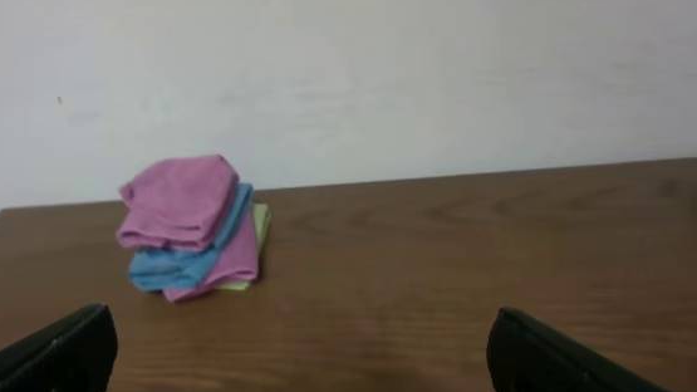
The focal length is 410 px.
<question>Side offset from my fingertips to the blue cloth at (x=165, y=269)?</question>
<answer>Left 149 millimetres</answer>
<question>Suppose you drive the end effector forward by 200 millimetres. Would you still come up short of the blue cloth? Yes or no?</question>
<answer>Yes</answer>
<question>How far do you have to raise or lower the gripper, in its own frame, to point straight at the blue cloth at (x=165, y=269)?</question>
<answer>Down 214 millimetres</answer>
